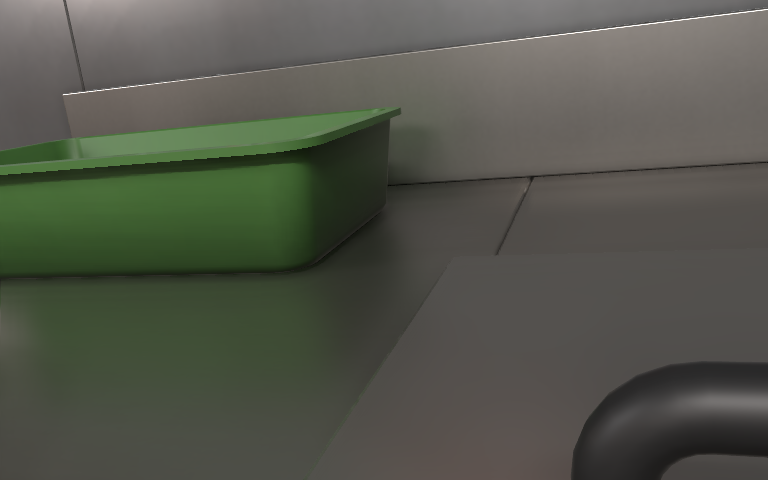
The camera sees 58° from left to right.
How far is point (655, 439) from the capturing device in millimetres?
89

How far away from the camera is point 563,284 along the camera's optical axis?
24.9 centimetres

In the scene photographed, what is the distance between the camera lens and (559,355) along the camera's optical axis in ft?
0.633

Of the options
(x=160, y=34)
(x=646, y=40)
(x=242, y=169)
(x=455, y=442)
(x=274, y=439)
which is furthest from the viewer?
(x=160, y=34)

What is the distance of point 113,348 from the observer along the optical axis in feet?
0.867

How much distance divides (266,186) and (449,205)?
16.3 centimetres

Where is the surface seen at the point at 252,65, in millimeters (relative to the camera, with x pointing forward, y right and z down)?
(568, -108, -143)

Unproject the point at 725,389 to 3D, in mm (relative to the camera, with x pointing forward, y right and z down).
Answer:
(87, 43, 19)

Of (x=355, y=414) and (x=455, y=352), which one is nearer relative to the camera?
(x=355, y=414)

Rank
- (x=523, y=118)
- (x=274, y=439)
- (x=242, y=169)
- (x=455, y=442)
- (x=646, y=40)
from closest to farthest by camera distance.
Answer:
(x=455, y=442), (x=274, y=439), (x=242, y=169), (x=646, y=40), (x=523, y=118)

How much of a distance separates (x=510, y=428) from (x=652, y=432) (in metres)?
0.073

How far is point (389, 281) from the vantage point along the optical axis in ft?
1.004

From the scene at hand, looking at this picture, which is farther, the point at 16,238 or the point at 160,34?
the point at 160,34

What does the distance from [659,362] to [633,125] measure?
334mm

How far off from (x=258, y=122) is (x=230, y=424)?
31.8 cm

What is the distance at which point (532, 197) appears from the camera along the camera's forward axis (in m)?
0.443

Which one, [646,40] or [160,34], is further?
[160,34]

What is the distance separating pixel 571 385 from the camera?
0.175m

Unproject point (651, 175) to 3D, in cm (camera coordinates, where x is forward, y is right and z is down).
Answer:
(46.8, 18.0, -4.3)

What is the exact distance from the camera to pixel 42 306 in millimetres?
330

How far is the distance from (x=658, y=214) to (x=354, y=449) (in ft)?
0.867

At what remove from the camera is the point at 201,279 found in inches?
13.55

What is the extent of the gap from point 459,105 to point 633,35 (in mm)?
127
